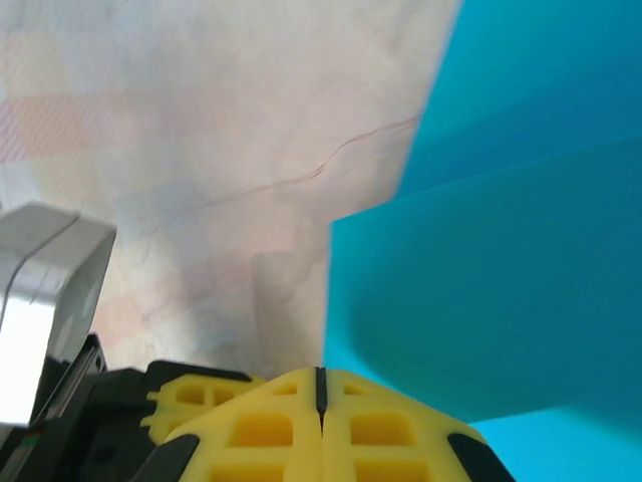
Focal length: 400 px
Q: Report the depth value at pixel (148, 304). [inches] A rough figure will do.
A: That's 9 inches.
Q: From where the camera stands, is pixel (311, 268) or pixel (444, 24) closer?
A: pixel (444, 24)
Q: what depth is pixel (463, 124) at
[inches] A rough figure will do.
A: That's 3 inches.
Q: Let me know the depth of pixel (528, 377). [inches] A rough figure will do.
A: It's about 3 inches away.
Q: Give me the difference in range between pixel (276, 375) and pixel (572, 290), the first being farther. [inches] A rough figure will do.
A: The gap is 4 inches.
Q: I'd like to know the distance between pixel (311, 268) and pixel (528, 377). [inches] A rough figure will do.
A: The distance is about 3 inches.
